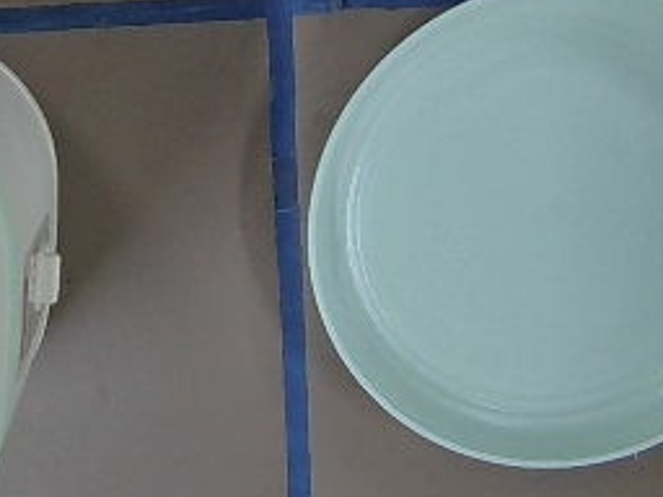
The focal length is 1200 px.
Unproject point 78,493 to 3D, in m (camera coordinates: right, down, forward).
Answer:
(-0.111, 0.108, 0.529)

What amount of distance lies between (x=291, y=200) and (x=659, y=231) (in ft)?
0.499

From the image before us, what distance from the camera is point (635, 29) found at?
47.3 cm

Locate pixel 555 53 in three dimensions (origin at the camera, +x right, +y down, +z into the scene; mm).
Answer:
(89, -78, 478)

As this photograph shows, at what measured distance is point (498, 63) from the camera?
47.7 cm

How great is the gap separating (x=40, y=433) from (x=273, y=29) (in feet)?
0.664

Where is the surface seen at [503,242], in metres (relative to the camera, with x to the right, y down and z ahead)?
(0.071, -0.003, 0.501)

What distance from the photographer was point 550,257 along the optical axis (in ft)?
1.656

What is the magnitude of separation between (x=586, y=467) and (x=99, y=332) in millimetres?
221

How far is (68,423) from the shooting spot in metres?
0.519

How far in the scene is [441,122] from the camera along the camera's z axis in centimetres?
48.2

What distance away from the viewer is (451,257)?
50.0cm

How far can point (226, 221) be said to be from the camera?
500mm

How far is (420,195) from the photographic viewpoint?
490 millimetres

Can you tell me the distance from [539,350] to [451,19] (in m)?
0.147

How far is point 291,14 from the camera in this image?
0.478 m
